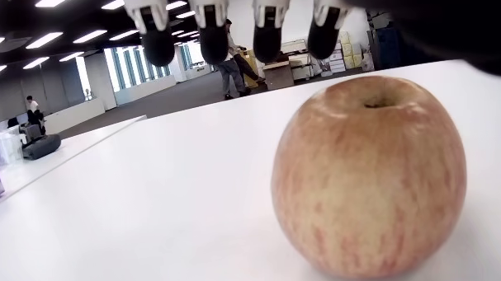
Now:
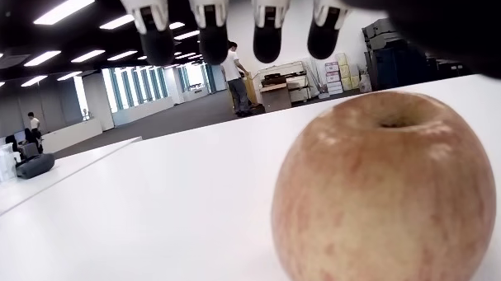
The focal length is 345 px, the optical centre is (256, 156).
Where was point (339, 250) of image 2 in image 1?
[326, 208]
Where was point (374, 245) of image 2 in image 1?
[354, 204]
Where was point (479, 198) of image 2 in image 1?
[446, 168]
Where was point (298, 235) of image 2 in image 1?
[293, 196]
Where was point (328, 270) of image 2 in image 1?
[317, 226]
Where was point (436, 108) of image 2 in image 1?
[413, 91]
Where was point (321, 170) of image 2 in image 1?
[311, 142]
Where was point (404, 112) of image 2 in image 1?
[385, 94]
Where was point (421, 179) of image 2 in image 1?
[392, 150]
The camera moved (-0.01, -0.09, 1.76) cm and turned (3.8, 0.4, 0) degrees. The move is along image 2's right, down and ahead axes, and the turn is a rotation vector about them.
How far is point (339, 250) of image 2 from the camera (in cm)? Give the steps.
In image 1: (326, 208)
Lens distortion: too large to triangulate
Estimated depth ≈ 7.2 cm
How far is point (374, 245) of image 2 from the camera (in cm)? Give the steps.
In image 1: (354, 204)
Lens distortion: too large to triangulate
Estimated depth ≈ 6.7 cm
